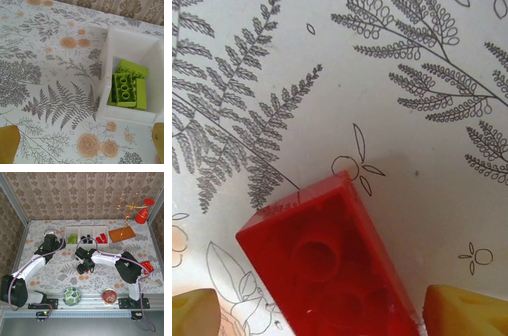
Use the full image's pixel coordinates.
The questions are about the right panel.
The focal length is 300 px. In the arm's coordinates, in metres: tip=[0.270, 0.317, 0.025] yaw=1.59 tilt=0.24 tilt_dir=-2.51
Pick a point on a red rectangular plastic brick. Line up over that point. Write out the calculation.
Red rectangular plastic brick: pixel (324, 256)
Going straight down, the gripper lands at: (322, 301)
Offset right in the image ≈ 0.001 m
Offset up in the image ≈ 0.021 m
Image right, in the arm's axes = (cos(yaw), sin(yaw)) = (cos(1.59), sin(1.59)) = (-0.019, 1.000)
Image up, in the arm's axes = (-sin(yaw), cos(yaw)) = (-1.000, -0.019)
Move = offset right * image right + offset up * image up = 0.001 * (-0.019, 1.000) + 0.021 * (-1.000, -0.019) = (-0.021, 0.001) m
Goal = tip + move = (0.270, 0.317) + (-0.021, 0.001) = (0.249, 0.318) m
Length of the move = sqrt((-0.021)^2 + 0.001^2) = 0.021 m
Lined up already (within 0.02 m)? 0.021 >= 0.02, so no
